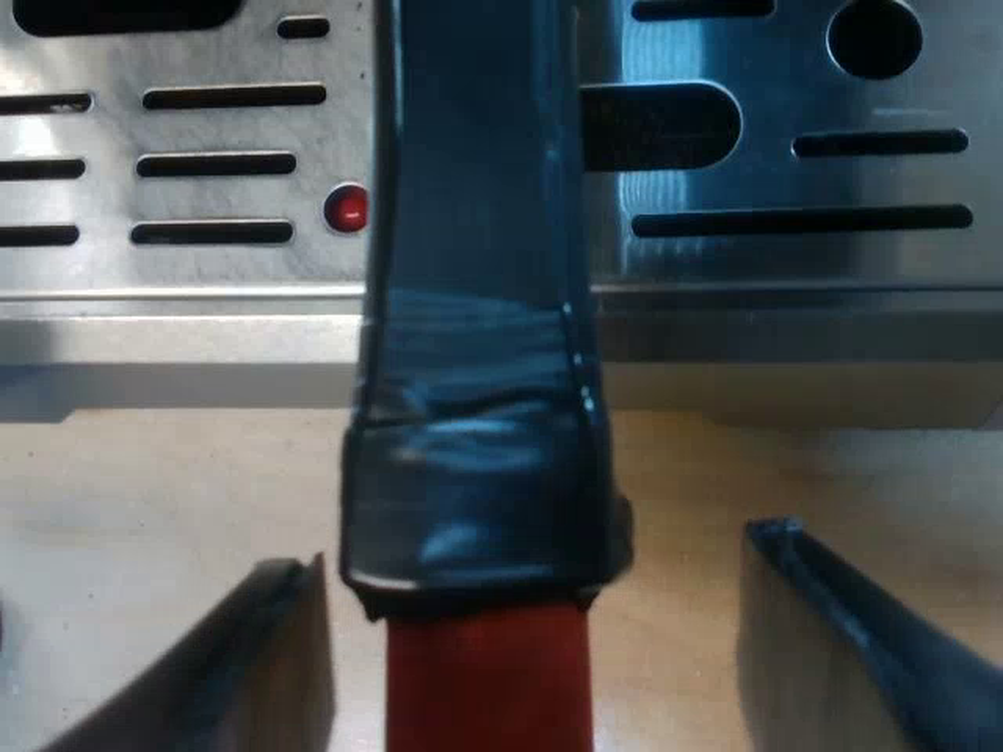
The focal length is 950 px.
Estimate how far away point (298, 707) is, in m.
0.108
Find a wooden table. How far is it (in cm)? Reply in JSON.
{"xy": [141, 486], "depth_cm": 26.2}
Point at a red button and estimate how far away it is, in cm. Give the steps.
Pixel: (345, 206)
Edges: (346, 185), (346, 232)
Size in the image = 232 − 185 = 47 px
True size ≈ 1.0 cm
Depth = focal length × true size / size in the image = 950 × 1.0 / 47 = 20.2 cm
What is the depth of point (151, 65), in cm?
21.8
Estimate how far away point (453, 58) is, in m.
0.095
